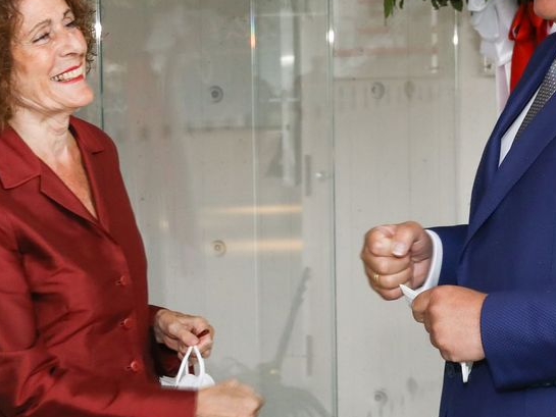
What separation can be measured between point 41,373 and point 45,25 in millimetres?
661

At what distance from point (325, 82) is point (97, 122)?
0.76 metres

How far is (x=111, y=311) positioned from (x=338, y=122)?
1810mm

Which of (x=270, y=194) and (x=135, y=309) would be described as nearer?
(x=135, y=309)

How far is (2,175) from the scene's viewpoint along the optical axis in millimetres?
1870

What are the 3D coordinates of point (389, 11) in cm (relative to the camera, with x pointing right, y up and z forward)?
(27, 47, 251)

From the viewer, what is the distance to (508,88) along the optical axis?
9.32 feet

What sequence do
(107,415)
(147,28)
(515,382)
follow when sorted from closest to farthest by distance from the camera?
1. (515,382)
2. (107,415)
3. (147,28)

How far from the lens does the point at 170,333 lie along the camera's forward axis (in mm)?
2142

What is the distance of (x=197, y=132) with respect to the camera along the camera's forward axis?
3481mm

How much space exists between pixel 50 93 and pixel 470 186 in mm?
2050

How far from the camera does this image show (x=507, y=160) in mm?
1551

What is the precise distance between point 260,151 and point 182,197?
0.30 m

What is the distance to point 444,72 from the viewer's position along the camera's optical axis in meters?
3.61

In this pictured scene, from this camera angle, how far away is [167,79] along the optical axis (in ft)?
11.3

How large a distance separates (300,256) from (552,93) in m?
1.99

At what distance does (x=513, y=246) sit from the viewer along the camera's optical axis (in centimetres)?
154

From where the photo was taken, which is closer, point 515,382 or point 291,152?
point 515,382

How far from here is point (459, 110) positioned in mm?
3632

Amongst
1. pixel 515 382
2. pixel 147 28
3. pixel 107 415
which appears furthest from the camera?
pixel 147 28

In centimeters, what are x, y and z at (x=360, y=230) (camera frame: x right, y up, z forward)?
(29, -8, 366)

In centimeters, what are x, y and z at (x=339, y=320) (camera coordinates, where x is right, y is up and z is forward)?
(21, -39, 369)

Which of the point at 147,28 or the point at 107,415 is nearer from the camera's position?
the point at 107,415
